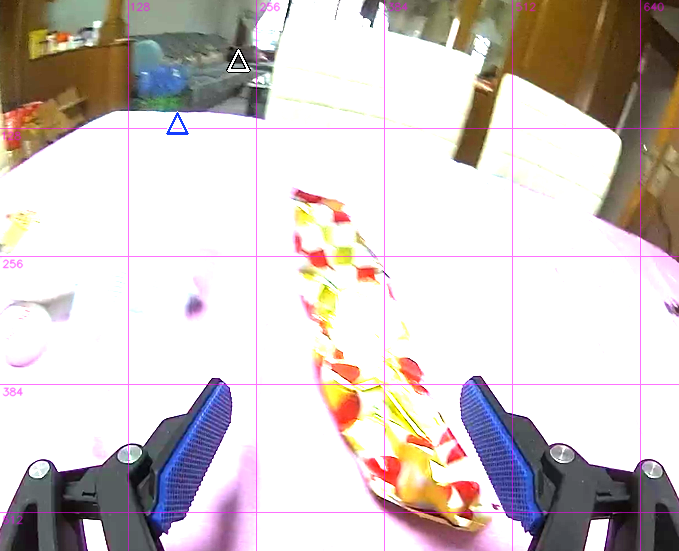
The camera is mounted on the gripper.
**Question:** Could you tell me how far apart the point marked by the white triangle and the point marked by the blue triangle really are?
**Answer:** 497.5 cm.

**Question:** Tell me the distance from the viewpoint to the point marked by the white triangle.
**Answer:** 426.8 cm.

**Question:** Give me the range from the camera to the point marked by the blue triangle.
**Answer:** 44.1 cm.

